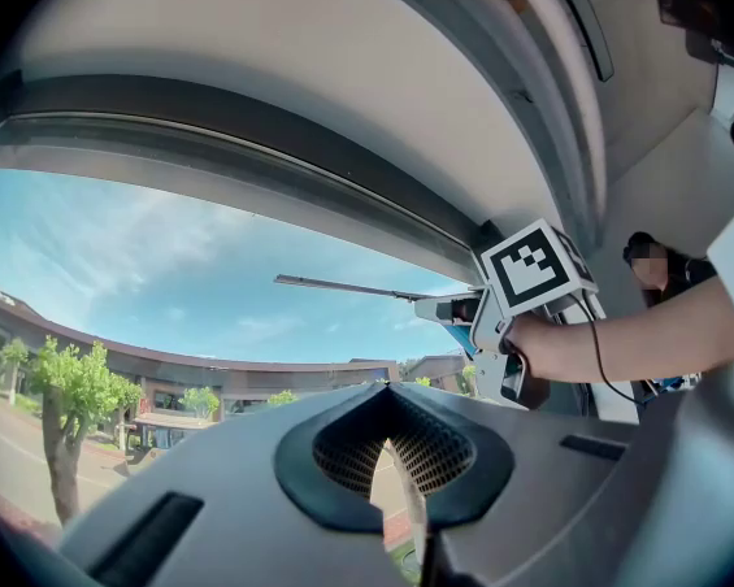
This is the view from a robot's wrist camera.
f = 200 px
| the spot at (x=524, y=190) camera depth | 47.8 centimeters |
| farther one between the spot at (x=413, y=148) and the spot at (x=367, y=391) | the spot at (x=413, y=148) |
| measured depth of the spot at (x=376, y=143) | 37.7 centimeters |
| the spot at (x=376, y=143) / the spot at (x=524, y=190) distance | 50.0 centimeters |
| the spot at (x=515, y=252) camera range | 13.5 centimeters |
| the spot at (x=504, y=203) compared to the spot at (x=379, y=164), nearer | the spot at (x=379, y=164) |
